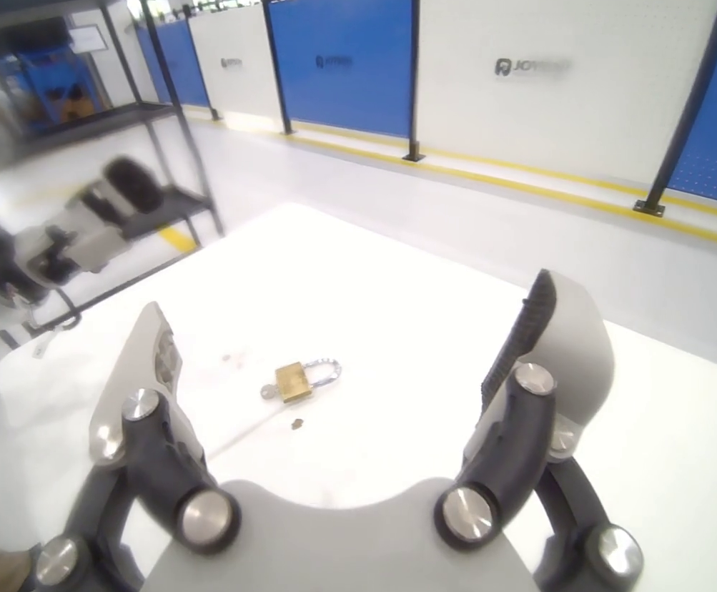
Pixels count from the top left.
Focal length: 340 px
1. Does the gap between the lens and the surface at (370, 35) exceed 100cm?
yes
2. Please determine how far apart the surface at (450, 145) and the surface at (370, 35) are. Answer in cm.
91.4
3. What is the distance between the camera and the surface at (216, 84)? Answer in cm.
334.0
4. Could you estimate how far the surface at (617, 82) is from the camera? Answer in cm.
153.9
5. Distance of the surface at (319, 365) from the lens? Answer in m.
0.428
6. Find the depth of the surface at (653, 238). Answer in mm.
1540
